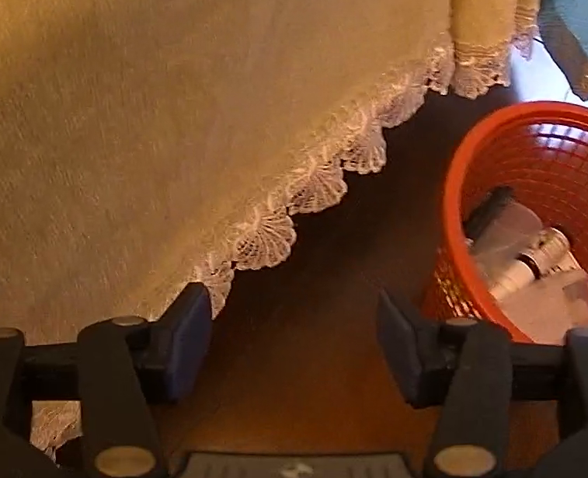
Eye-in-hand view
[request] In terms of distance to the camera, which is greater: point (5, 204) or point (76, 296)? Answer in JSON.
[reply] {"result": "point (76, 296)"}
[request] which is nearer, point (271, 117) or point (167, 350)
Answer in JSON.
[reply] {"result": "point (167, 350)"}
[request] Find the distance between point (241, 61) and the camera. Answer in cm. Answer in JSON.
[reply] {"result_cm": 23.5}
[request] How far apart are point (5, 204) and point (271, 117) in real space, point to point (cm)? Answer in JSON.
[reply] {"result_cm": 14.8}
